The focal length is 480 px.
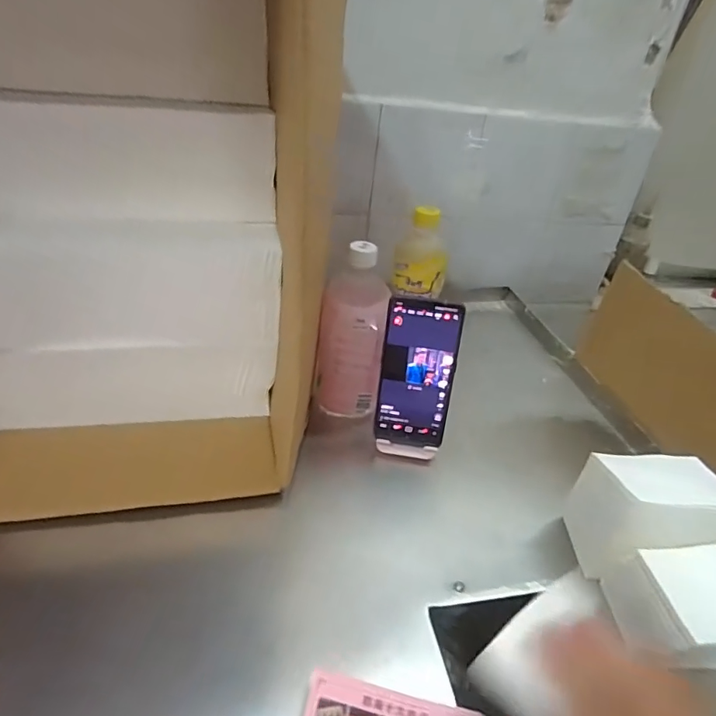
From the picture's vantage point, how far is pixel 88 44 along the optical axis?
56.5 centimetres

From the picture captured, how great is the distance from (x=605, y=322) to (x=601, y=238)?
29.2cm

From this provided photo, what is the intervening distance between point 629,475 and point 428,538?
0.287 m

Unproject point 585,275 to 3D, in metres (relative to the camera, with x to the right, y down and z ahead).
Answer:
(0.406, -0.148, 0.851)

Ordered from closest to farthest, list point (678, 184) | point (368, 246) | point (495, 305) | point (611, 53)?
point (368, 246)
point (611, 53)
point (495, 305)
point (678, 184)

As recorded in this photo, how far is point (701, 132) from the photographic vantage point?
1.202 meters

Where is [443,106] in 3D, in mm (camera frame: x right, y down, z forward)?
(119, -351, 666)

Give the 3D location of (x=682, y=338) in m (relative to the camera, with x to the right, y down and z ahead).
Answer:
(0.343, -0.020, 0.503)

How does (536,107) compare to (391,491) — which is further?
(536,107)

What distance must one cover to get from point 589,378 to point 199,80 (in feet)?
2.249

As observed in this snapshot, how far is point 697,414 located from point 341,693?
0.431m

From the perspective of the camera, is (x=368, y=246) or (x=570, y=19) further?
(x=570, y=19)

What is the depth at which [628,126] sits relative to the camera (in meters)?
0.717

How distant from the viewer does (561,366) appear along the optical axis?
67.7 cm

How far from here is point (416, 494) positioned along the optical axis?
61.1 centimetres

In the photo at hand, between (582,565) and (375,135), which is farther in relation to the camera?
(375,135)

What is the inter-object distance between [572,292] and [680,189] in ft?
2.329

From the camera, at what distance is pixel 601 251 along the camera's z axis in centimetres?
83.7

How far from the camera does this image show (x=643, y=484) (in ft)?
1.258

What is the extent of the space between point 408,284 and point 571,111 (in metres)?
0.386

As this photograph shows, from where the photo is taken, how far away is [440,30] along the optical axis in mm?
614

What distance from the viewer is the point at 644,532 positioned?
1.181 ft

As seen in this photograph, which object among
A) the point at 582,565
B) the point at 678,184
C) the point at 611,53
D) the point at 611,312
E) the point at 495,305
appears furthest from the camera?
the point at 678,184
